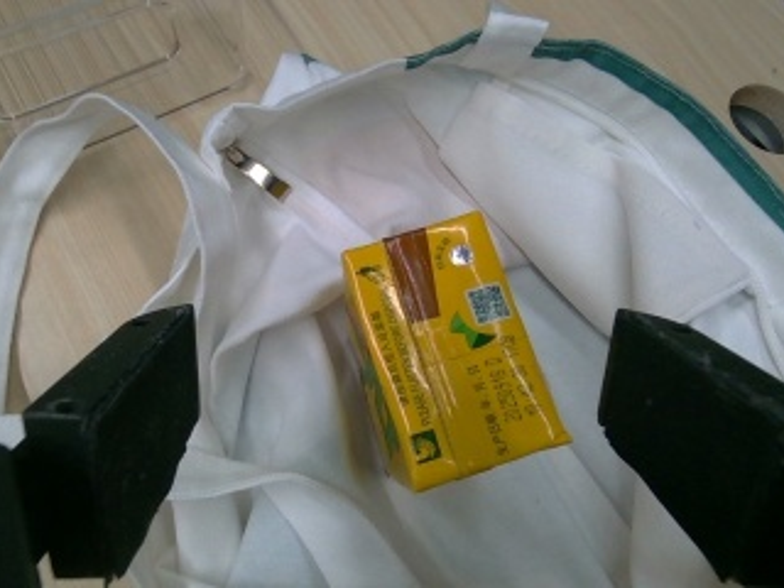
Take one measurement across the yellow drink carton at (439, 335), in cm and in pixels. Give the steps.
True size ≈ 6.1 cm
Edges: (405, 233), (484, 468)
Size in the image = sqrt((484 - 405)^2 + (468 - 233)^2) = 248 px
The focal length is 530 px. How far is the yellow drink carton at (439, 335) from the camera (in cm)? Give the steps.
Distance = focal length * true size / size in the image = 530 * 6.1 / 248 = 13.0 cm
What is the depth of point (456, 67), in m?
0.235
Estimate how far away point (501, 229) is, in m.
0.250
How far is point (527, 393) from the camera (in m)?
0.128
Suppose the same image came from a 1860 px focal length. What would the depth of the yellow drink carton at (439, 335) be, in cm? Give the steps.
Distance = focal length * true size / size in the image = 1860 * 6.1 / 248 = 45.8 cm
